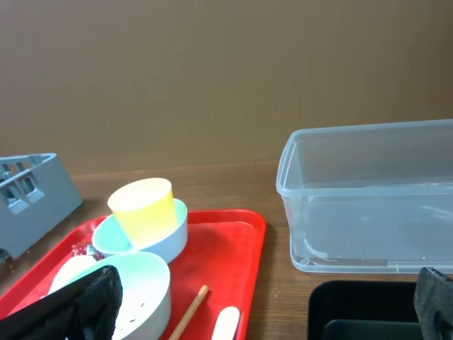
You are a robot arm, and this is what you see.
Would the part of the black tray near (360,310) be in the half of this photo touching the neighbouring image if the neighbour went on the left? Format: JSON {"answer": "no"}
Would pushing the cup toward the gripper mean moving it leftward in the camera's view? Format: JSON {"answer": "no"}
Suppose the planner mirrors the frame horizontally. Which side, left or right, holds the cup? Format: JSON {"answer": "right"}
